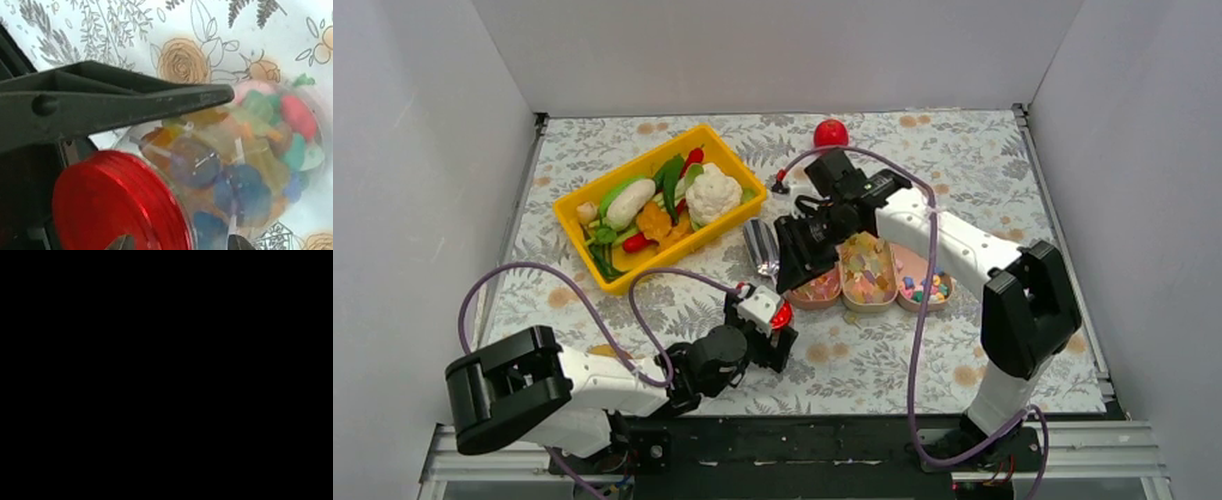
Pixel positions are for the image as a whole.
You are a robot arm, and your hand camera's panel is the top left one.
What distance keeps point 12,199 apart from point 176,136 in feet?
0.236

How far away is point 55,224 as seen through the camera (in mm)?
196

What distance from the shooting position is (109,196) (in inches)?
6.63

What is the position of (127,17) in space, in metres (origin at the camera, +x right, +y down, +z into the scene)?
(-0.025, -0.069, 0.316)

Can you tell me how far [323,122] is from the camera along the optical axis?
0.807 ft

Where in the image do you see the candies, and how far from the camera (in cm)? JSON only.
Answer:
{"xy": [226, 173], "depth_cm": 18.7}

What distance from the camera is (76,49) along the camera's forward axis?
0.360m

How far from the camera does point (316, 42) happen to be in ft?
0.777

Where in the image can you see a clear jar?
(262,149)

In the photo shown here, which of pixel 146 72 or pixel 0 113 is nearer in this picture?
pixel 0 113

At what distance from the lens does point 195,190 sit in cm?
17.6

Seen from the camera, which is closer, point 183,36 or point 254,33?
point 254,33

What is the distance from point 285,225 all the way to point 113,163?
15.2 cm

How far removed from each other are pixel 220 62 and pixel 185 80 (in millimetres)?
30

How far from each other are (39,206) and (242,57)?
0.137m

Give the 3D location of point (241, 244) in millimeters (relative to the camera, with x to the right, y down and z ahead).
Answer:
(21, 33, 127)

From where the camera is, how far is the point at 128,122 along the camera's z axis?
0.598 feet

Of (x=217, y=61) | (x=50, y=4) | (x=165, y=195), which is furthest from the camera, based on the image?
(x=50, y=4)

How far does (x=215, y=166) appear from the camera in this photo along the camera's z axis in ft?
0.607
